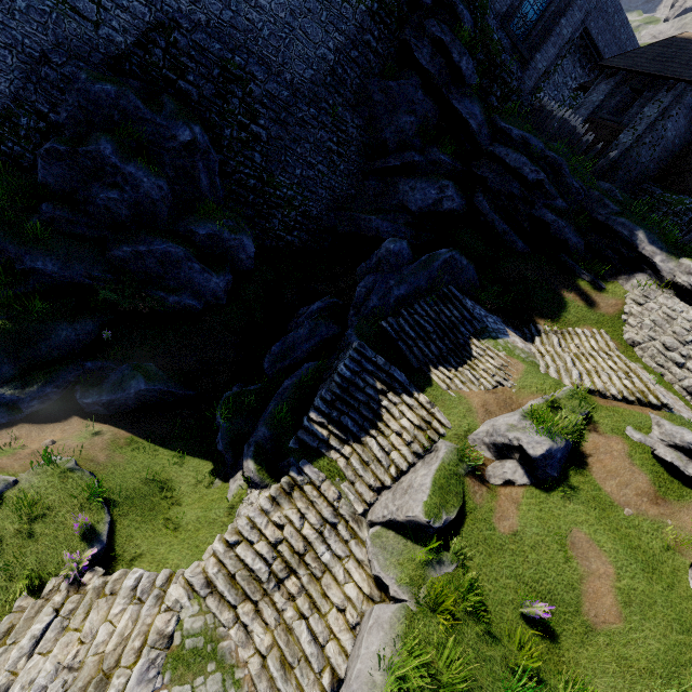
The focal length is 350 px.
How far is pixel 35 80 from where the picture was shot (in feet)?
40.9

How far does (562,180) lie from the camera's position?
16.3m

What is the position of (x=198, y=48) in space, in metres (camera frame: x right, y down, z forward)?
(-5.60, -11.29, 13.12)

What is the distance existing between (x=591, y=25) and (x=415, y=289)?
1256 inches

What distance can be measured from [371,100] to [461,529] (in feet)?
57.5

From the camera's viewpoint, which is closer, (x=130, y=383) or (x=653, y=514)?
(x=653, y=514)

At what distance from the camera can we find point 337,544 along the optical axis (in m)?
8.53

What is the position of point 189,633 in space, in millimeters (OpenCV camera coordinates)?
(-3106, 5707, 6879)

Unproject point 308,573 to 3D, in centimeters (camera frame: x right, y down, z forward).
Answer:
(-88, 534, 812)

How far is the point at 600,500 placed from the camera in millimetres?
9195

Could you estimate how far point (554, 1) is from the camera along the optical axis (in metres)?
15.8

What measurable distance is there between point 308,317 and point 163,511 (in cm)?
912

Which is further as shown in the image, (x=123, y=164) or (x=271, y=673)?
(x=123, y=164)

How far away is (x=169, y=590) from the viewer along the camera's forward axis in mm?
7246

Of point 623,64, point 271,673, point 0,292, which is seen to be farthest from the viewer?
point 623,64

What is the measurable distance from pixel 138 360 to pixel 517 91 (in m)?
22.0

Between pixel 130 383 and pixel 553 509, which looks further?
pixel 130 383

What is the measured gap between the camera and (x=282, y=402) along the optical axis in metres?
10.7

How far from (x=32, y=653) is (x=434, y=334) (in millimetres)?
13013

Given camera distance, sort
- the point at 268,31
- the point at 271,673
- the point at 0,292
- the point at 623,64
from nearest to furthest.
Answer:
the point at 271,673
the point at 0,292
the point at 268,31
the point at 623,64

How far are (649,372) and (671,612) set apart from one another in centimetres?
1007

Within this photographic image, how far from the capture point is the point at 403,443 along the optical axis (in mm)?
10414

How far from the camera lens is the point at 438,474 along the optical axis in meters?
9.08
